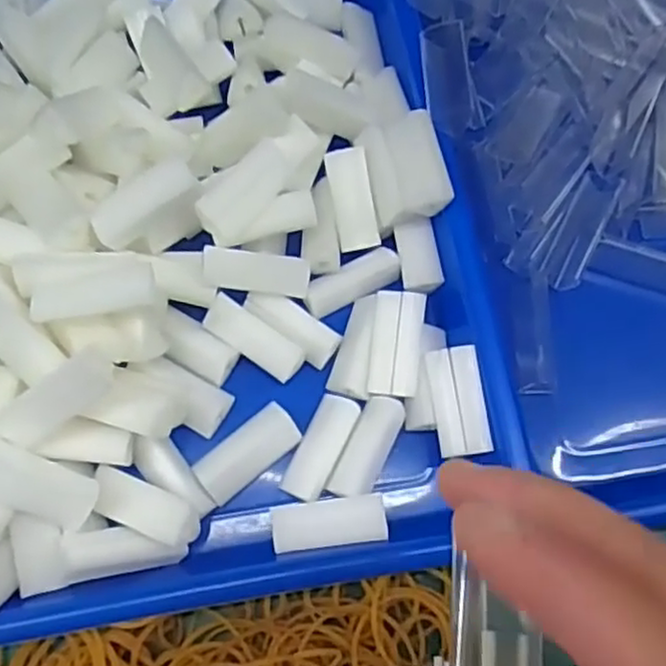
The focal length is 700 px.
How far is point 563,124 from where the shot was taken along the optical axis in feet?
1.111

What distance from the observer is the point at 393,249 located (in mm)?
323

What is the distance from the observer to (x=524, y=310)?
1.046ft

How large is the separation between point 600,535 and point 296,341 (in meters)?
0.184

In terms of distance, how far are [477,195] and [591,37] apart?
9.0cm

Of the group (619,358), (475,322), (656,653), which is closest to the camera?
(656,653)

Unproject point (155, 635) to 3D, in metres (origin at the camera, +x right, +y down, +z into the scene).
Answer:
(-0.068, 0.116, 0.266)

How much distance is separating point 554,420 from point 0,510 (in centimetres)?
22.7

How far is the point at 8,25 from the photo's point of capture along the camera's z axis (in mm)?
335

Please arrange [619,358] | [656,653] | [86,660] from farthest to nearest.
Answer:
1. [619,358]
2. [86,660]
3. [656,653]

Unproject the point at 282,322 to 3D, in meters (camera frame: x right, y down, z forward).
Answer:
(-0.023, -0.005, 0.311)

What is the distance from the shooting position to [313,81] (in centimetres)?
33.4

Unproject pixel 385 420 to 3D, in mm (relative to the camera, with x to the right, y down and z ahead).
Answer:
(22, 37, 297)

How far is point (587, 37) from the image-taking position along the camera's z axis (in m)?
0.329

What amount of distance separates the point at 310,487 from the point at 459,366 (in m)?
0.080

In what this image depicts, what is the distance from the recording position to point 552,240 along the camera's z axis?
1.066 feet

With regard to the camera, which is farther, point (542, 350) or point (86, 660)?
point (542, 350)

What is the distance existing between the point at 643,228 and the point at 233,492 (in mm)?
229

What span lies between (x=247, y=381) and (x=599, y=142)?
0.197 m

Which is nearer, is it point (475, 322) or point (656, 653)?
point (656, 653)

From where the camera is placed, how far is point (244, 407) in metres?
0.303

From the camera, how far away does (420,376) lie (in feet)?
0.980

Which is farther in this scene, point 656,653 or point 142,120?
point 142,120
